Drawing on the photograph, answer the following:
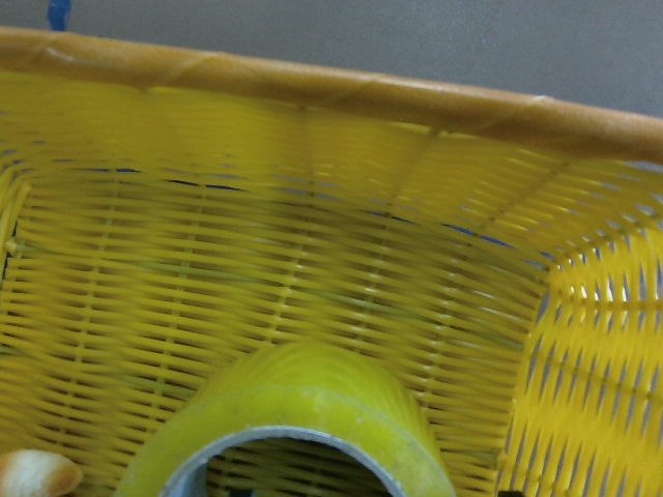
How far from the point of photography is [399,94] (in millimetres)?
128

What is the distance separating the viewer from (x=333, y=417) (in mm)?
134

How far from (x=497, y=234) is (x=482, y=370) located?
52 mm

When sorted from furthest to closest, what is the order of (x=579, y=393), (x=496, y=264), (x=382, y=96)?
(x=496, y=264) → (x=579, y=393) → (x=382, y=96)

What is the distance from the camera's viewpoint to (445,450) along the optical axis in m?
0.18

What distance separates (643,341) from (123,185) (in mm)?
193

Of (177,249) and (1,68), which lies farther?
(177,249)

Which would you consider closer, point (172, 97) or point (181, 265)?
point (172, 97)

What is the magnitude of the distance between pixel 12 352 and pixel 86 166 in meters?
0.08

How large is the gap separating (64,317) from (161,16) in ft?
0.43

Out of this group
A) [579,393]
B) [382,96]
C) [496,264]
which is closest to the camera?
[382,96]

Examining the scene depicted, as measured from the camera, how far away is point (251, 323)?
0.620 ft

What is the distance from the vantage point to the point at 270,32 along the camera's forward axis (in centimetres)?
19.9

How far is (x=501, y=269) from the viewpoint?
18.3 centimetres

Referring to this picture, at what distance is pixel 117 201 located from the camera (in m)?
0.19

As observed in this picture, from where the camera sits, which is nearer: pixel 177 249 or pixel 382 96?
pixel 382 96

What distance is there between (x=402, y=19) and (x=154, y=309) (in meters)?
0.15

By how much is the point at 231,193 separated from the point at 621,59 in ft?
0.53

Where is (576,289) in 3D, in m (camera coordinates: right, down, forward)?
(0.087, 0.015, 0.171)

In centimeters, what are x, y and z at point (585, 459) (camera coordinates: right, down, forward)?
(8.2, 6.9, 15.6)

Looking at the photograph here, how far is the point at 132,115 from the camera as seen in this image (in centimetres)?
15.3

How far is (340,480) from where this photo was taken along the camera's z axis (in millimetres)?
186

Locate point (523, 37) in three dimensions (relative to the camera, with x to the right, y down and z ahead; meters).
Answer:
(0.076, -0.084, 0.192)
